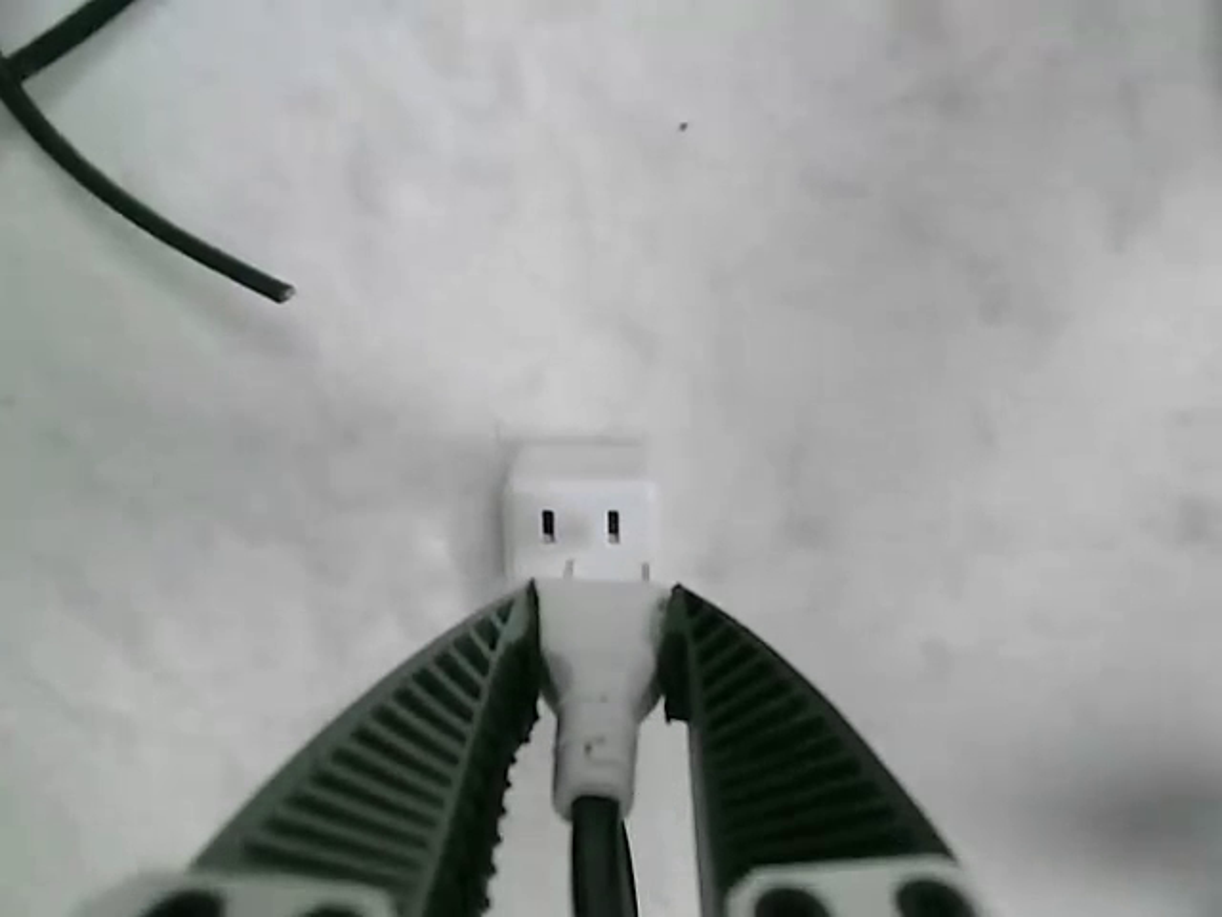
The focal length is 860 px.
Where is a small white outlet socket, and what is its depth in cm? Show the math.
Location: (577, 488)
Edge pixels: (497, 510), (653, 510)
Span in the image = 653 - 497 = 156 px
Actual span ≈ 3.2 cm
Distance = focal length · actual span / span in the image = 860 · 3.2 / 156 = 17.6 cm
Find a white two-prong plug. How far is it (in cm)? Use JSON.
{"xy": [596, 669], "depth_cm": 11.8}
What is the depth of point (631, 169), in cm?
14.9
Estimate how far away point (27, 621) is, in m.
0.193
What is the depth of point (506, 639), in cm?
11.5
